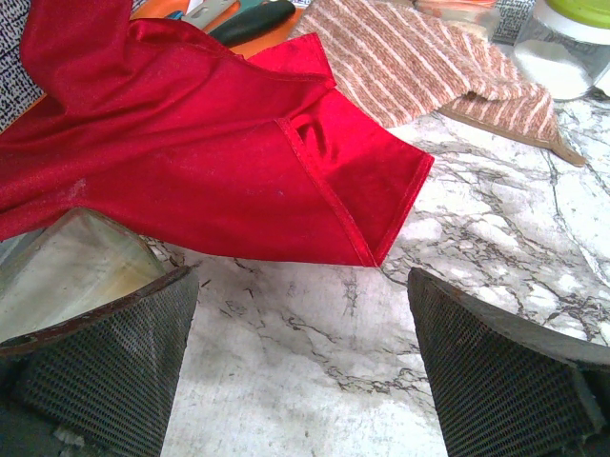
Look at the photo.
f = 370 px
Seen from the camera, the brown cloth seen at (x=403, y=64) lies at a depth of 0.308 metres.
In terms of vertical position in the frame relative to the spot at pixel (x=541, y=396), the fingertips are further up.
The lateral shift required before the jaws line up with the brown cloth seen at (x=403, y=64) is 0.088 metres to the right.
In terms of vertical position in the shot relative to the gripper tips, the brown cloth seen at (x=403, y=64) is further up.
